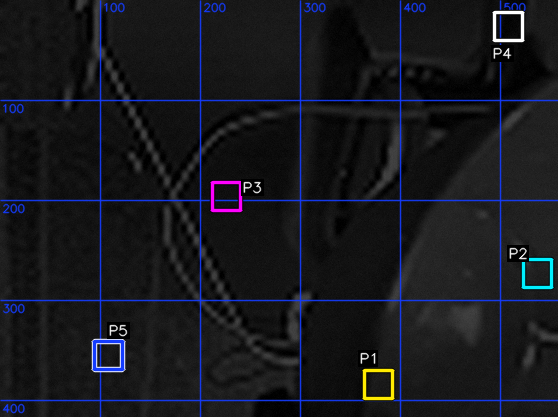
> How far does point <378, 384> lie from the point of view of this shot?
approx. 161 millimeters
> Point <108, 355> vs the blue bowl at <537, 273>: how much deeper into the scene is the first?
approx. 720 millimeters
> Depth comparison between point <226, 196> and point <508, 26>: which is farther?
point <508, 26>
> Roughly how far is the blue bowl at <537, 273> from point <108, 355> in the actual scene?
approx. 849 millimeters
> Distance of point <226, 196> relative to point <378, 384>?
approx. 345 millimeters
